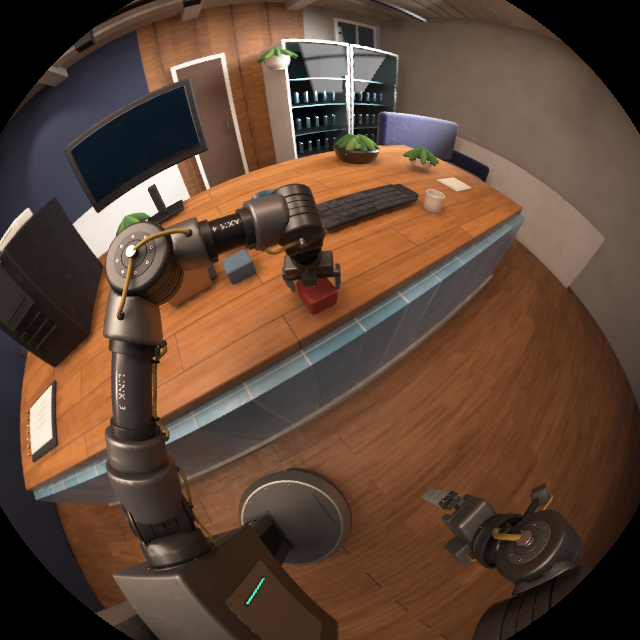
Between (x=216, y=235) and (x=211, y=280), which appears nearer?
(x=216, y=235)

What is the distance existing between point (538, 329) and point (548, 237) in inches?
57.48

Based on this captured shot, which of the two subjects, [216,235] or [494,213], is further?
[494,213]

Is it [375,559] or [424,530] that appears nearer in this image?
[375,559]

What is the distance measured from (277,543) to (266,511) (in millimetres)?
176

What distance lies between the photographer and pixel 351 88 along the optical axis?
167.7 cm

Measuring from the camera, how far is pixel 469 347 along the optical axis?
137.7 centimetres

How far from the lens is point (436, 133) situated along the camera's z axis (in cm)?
161.6

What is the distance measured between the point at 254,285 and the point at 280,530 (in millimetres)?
1055

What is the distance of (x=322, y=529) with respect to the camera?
68.2 cm

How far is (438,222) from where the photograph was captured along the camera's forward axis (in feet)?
2.67

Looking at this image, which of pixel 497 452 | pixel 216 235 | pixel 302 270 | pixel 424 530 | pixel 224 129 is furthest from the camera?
pixel 224 129

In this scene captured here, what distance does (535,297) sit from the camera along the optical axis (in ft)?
5.19

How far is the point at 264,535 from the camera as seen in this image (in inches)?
21.96

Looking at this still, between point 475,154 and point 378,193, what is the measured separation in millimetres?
2773

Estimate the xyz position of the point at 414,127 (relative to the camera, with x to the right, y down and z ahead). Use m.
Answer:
(0.928, -1.891, 1.469)

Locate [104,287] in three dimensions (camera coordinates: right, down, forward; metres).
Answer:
(-1.095, -0.165, 0.747)

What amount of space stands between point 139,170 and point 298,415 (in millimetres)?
1563

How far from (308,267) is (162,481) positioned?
45.1cm

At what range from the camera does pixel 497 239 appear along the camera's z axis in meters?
0.86

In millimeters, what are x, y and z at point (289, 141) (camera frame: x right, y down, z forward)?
(-371, -2172, 2088)

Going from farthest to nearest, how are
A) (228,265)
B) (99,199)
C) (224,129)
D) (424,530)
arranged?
(224,129) → (424,530) → (99,199) → (228,265)

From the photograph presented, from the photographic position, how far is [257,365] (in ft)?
1.72
